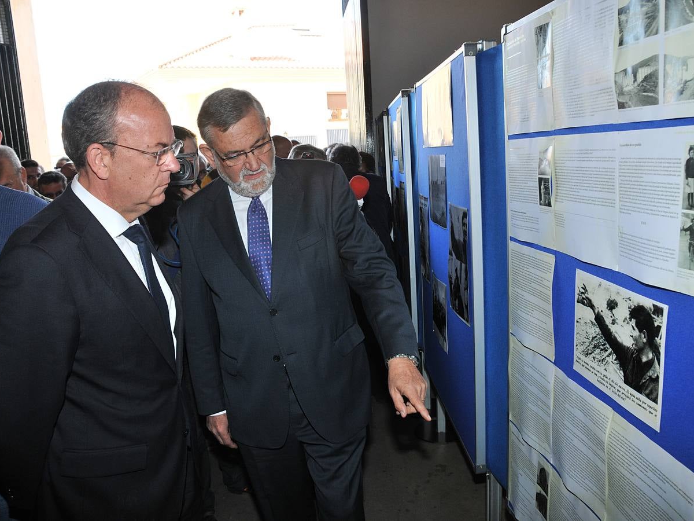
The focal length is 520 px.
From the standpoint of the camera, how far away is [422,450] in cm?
325

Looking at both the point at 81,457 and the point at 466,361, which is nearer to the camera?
the point at 81,457

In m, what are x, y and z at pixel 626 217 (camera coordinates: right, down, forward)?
(0.59, -0.09, 1.09)

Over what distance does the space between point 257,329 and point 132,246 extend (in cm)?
51

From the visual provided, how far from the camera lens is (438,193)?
8.23 feet

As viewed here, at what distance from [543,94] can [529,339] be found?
758mm

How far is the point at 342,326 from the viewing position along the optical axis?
1.93 meters

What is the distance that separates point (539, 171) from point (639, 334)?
568mm

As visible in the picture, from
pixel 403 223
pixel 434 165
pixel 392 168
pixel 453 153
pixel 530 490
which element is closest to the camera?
pixel 530 490

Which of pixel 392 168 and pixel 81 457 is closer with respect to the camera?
pixel 81 457

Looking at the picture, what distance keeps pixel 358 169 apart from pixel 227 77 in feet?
62.9

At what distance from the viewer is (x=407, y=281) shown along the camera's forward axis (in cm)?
428

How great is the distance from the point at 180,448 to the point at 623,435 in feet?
4.05

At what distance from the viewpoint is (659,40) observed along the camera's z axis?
3.06 feet

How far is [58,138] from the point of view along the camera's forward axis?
98.6ft

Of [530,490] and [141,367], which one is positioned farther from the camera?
[530,490]

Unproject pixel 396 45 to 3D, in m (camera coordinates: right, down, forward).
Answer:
(0.72, -3.14, 7.57)

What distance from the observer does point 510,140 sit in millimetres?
1667

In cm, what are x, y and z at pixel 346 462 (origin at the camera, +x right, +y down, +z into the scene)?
(0, 76, 194)

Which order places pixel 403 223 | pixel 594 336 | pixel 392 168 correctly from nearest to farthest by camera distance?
pixel 594 336
pixel 403 223
pixel 392 168

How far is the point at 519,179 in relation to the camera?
63.9 inches

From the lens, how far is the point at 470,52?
1.82 meters

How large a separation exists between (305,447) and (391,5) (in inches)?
279
